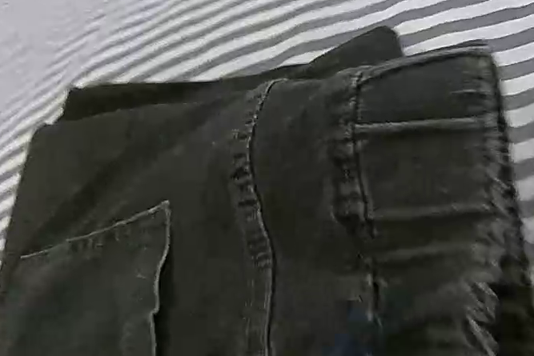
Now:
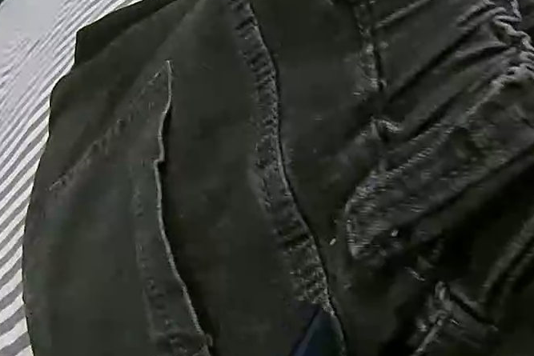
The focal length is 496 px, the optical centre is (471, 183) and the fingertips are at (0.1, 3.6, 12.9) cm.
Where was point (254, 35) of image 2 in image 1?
[255, 219]
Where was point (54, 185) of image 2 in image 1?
[26, 256]
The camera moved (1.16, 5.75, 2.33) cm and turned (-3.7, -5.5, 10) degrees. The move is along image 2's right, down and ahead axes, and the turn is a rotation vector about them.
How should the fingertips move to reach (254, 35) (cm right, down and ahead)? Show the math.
Match in image 1: (255, 219)
Lens distortion: too large to triangulate
Depth by eye ≈ 14.5 cm
Right of the camera ≈ -7.1 cm
Down from the camera ≈ -4.8 cm
From the fingertips = (right, down, depth) - fingertips = (-7.1, -4.8, 14.5) - (0.1, 3.6, 12.9) = (-7.2, -8.4, 1.6) cm
Is that point where the fingertips would close? no
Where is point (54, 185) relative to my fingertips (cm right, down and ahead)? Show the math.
Match in image 1: (26, 256)
Lens distortion: too large to triangulate
Depth by eye ≈ 19.6 cm
Right of the camera ≈ -22.3 cm
Down from the camera ≈ 0.1 cm
From the fingertips = (right, down, depth) - fingertips = (-22.3, 0.1, 19.6) - (0.1, 3.6, 12.9) = (-22.4, -3.5, 6.7) cm
Is that point where the fingertips would close? no
